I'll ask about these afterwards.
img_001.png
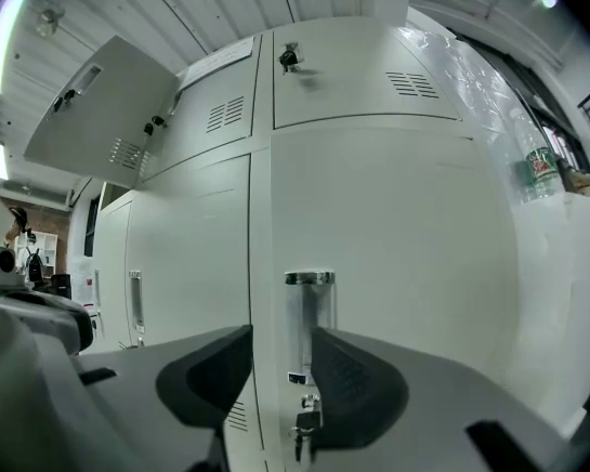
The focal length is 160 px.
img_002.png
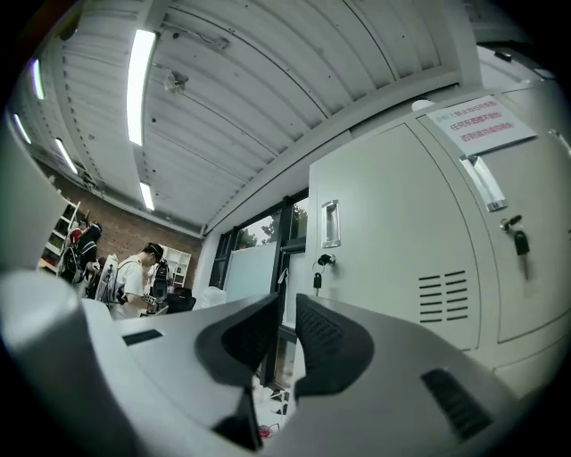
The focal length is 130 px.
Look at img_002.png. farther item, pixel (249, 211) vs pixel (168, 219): pixel (168, 219)
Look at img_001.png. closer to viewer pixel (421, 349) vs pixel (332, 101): pixel (421, 349)
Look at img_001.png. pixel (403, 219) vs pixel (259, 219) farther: pixel (259, 219)
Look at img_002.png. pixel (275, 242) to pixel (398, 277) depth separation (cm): 157.2
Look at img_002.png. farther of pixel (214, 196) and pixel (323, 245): pixel (214, 196)
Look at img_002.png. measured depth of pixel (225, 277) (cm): 257.4
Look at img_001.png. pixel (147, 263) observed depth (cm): 20.7
